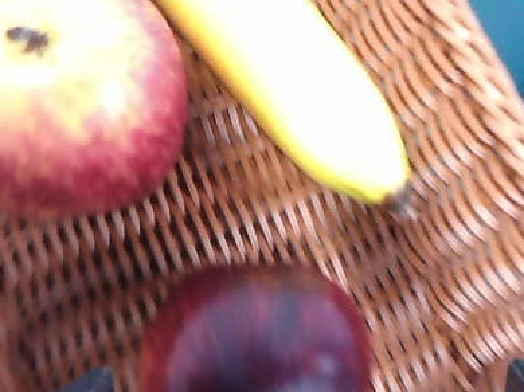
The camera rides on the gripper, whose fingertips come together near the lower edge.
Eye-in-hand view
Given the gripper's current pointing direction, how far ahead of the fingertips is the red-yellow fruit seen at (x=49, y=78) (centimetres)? approximately 4.6 centimetres
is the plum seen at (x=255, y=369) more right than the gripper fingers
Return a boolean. false
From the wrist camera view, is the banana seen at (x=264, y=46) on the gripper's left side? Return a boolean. true
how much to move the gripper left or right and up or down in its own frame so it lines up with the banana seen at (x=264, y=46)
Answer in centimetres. left: 1.6 centimetres, then up: 6.0 centimetres
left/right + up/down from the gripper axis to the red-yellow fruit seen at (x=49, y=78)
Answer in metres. left: 0.064 metres, then up: 0.055 metres
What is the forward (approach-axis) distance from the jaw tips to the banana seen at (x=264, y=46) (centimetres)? approximately 8.9 centimetres
